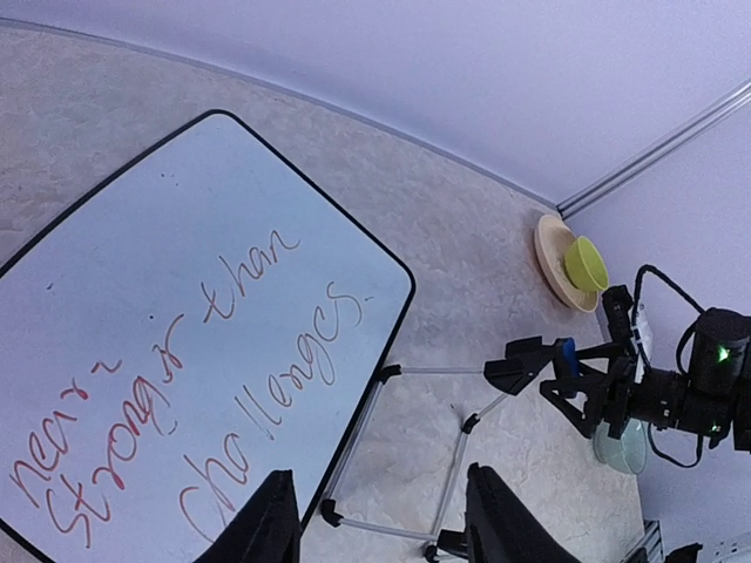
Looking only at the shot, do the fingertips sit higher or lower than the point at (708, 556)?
The fingertips are higher in the shot.
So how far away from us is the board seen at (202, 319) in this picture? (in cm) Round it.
Close to 30 centimeters.
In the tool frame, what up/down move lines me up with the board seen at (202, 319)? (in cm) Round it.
Shift 7 centimeters down.
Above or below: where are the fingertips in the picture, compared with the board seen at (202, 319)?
The fingertips appear below the board seen at (202, 319) in the picture.
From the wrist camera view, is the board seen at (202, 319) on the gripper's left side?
Yes.
